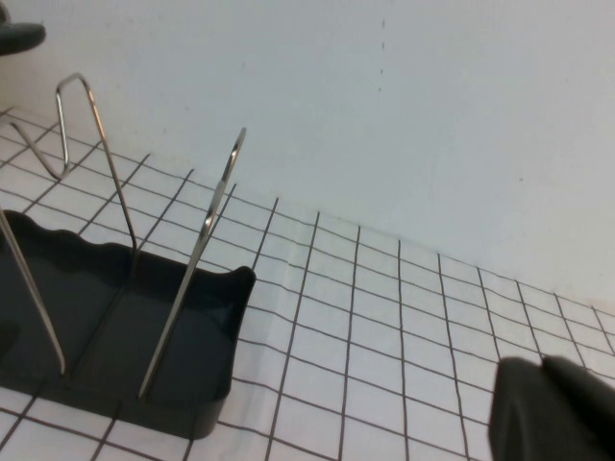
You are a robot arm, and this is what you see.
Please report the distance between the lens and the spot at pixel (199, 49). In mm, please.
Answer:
570 mm
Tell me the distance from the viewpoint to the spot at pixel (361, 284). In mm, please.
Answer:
566 mm
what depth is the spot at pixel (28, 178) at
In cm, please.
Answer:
53.6 cm
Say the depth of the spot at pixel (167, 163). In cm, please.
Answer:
62.6 cm
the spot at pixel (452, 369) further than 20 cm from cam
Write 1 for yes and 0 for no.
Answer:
1
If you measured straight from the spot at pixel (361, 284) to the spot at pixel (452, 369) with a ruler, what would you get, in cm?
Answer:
11.6 cm
